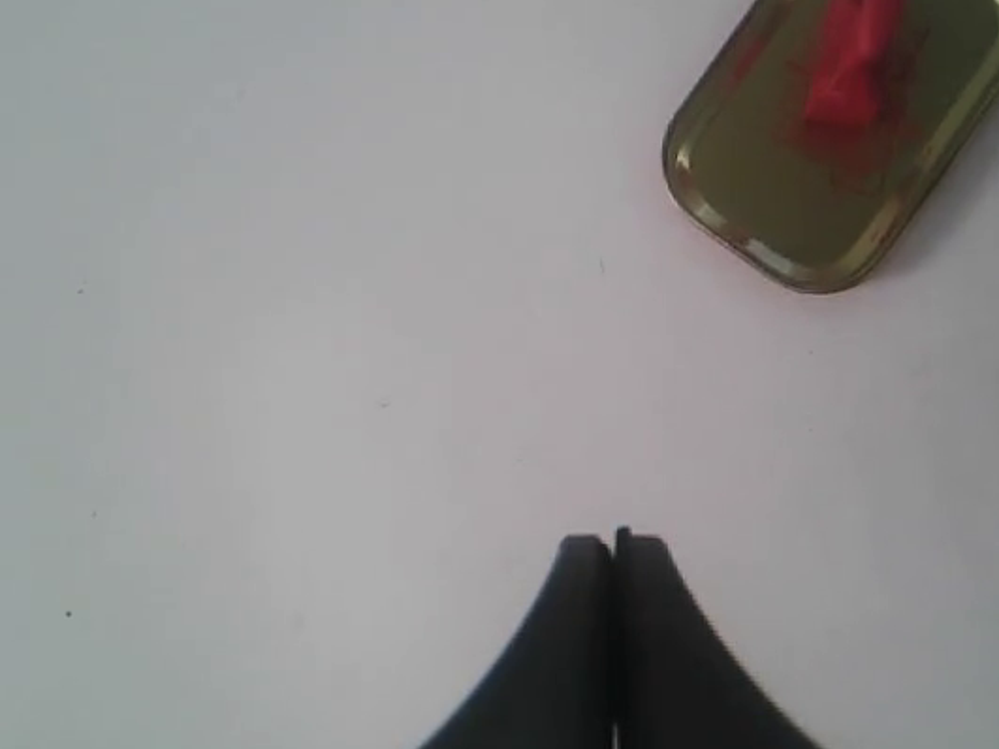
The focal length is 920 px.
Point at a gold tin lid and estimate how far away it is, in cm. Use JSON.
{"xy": [809, 200], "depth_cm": 31.5}
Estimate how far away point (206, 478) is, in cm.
31.4
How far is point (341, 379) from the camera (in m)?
0.316
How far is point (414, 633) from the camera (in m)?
0.308
